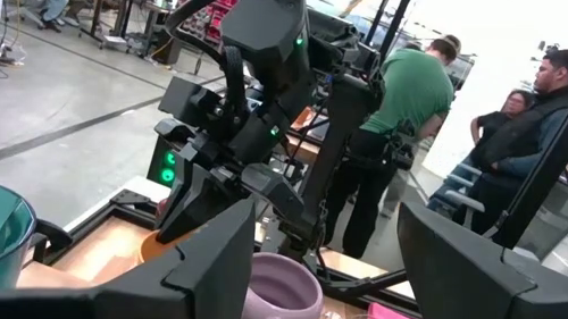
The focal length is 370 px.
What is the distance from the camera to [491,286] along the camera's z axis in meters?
0.06

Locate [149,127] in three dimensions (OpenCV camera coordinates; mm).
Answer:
(-1251, -297, 3475)

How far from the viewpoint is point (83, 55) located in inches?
191.84

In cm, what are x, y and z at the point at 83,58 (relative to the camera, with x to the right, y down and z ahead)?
(-255.4, -129.0, 475.8)

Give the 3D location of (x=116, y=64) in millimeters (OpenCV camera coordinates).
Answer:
(-2258, -1289, 5028)

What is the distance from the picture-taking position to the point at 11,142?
96.86 inches

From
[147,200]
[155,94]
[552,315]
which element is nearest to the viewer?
[552,315]

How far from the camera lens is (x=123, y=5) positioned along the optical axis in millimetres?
5291

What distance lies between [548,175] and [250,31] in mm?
600

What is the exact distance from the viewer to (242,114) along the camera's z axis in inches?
13.11

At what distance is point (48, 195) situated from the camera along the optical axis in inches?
82.79

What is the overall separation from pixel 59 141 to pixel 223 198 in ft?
9.27

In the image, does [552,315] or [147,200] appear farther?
[147,200]

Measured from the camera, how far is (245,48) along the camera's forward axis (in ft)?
0.96

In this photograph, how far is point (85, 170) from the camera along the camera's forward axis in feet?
8.11

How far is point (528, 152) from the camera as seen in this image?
7.090 ft

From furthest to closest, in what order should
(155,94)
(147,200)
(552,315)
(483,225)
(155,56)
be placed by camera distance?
1. (155,56)
2. (155,94)
3. (483,225)
4. (147,200)
5. (552,315)

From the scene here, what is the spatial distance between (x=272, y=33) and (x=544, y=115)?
94.64 inches

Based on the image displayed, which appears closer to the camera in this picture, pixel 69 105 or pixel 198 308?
pixel 198 308

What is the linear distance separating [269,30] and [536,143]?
2.39 m

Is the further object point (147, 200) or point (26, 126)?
point (26, 126)

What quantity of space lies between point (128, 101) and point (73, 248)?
3.61 metres

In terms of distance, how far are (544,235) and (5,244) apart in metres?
2.46
